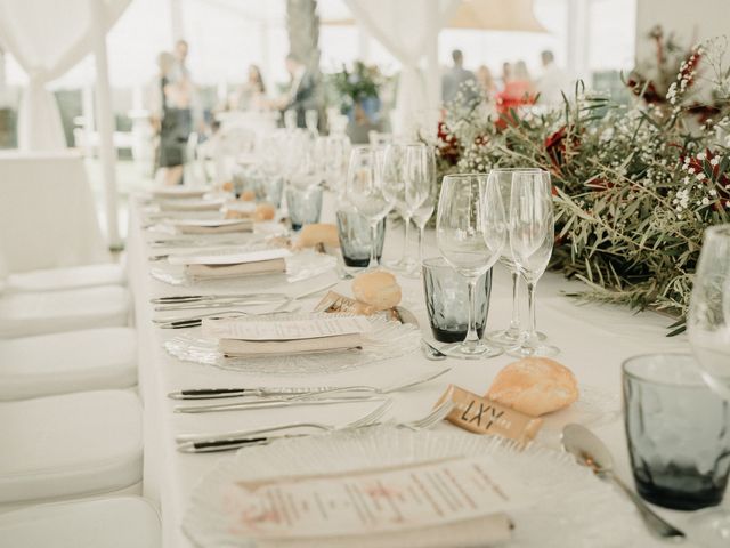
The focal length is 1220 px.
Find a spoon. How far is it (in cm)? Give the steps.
Pixel: (606, 472)
Endpoints: (565, 427), (675, 540)
Size in the image = sqrt((675 - 565)^2 + (540 - 427)^2) = 158 px
True size: about 11.7 cm
Distance = focal length * true size / size in the image = 1220 * 11.7 / 158 = 90.3 cm
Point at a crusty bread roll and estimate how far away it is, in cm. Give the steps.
Pixel: (535, 386)
Endpoints: (489, 388), (577, 386)
Size in the image = sqrt((577 - 489)^2 + (388 - 386)^2) = 88 px
True size: about 7.1 cm
Distance = focal length * true size / size in the image = 1220 * 7.1 / 88 = 98.4 cm
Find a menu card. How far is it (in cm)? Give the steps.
Pixel: (374, 500)
Endpoints: (228, 512), (525, 486)
Size in the image = sqrt((525 - 228)^2 + (512 - 486)^2) = 298 px
True size: about 18.9 cm
Distance = focal length * true size / size in the image = 1220 * 18.9 / 298 = 77.4 cm
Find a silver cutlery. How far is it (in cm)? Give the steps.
Pixel: (300, 391)
Endpoints: (168, 395), (448, 370)
Size in the image = sqrt((448 - 168)^2 + (395 - 370)^2) = 281 px
True size: about 24.0 cm
Distance = focal length * true size / size in the image = 1220 * 24.0 / 281 = 104.2 cm
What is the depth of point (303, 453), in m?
0.892
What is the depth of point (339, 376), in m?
1.101
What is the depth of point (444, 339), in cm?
122.1
